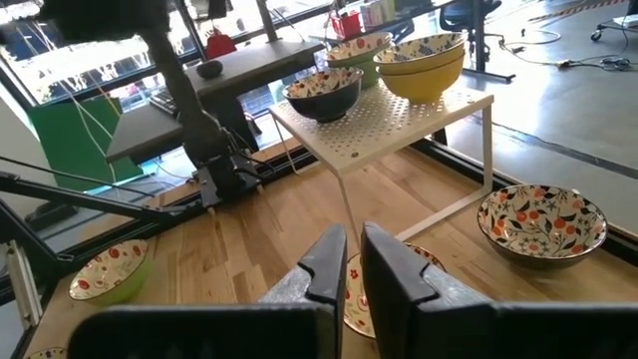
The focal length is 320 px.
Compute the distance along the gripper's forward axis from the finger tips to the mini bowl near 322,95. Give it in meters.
Approximately 0.347 m.
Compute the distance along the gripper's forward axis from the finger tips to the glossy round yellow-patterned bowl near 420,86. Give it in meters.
Approximately 0.332 m.
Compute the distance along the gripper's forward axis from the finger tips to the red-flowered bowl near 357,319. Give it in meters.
Approximately 0.184 m.
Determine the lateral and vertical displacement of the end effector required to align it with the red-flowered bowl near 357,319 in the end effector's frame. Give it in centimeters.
To center the red-flowered bowl near 357,319 on the tool axis, the gripper moves 2.5 cm right and 21.4 cm down.
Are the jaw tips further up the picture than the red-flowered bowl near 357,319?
Yes.
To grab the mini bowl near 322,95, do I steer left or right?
Left, that's it.
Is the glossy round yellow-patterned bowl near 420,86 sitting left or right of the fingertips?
From what I can see, right.
